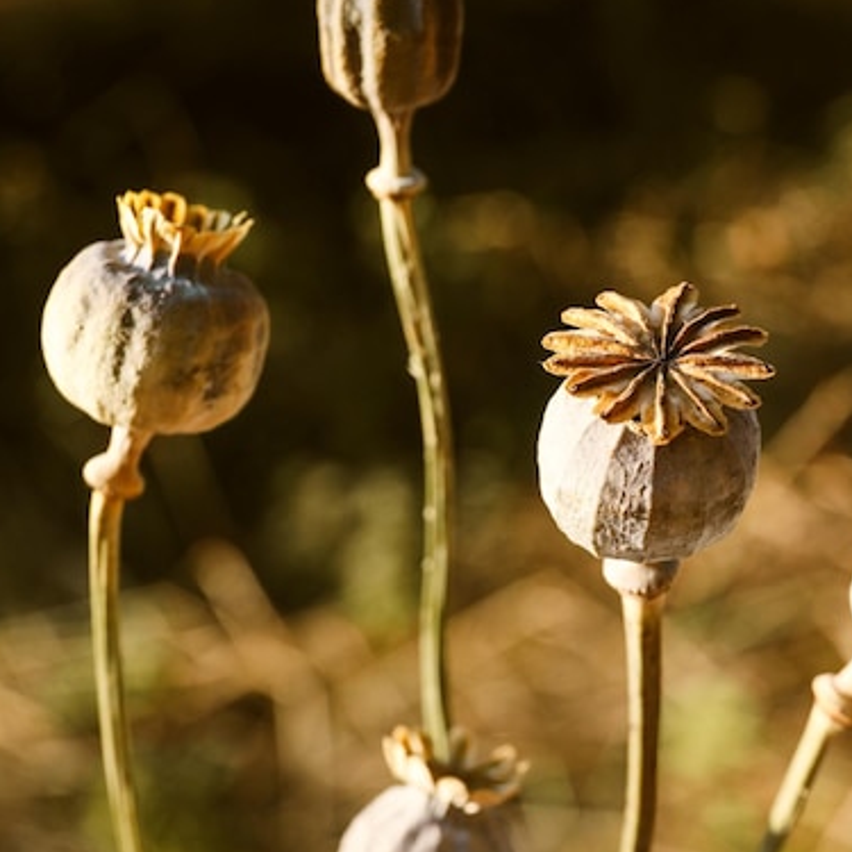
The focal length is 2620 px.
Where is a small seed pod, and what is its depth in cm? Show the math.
Position in the image: (650, 426)
Edge pixels: (630, 560), (673, 287)
Span in pixels = sqrt((673 - 630)^2 + (560 - 287)^2) = 276 px
True span: about 4.3 cm
Distance from the camera = focal length * true span / span in pixels = 2620 * 4.3 / 276 = 40.8 cm
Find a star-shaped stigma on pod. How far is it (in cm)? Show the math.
Position in the image: (660, 362)
Edge pixels: (544, 344), (771, 376)
Span in pixels = sqrt((771 - 544)^2 + (376 - 344)^2) = 229 px
True span: about 3.5 cm
Distance from the camera = focal length * true span / span in pixels = 2620 * 3.5 / 229 = 40.0 cm
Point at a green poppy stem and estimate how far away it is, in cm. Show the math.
Position in the image: (430, 407)
Edge pixels: (398, 117), (448, 757)
Span in pixels = sqrt((448 - 398)^2 + (757 - 117)^2) = 642 px
True span: about 11.7 cm
Distance from the camera = focal length * true span / span in pixels = 2620 * 11.7 / 642 = 47.7 cm
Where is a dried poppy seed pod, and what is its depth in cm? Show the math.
Position in the image: (157, 323)
Edge pixels: (96, 487), (189, 205)
Span in pixels = sqrt((189 - 96)^2 + (487 - 205)^2) = 297 px
True span: about 5.1 cm
Distance from the camera = focal length * true span / span in pixels = 2620 * 5.1 / 297 = 45.0 cm
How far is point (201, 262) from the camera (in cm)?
45.2
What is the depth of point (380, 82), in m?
0.465
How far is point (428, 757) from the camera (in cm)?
47.9
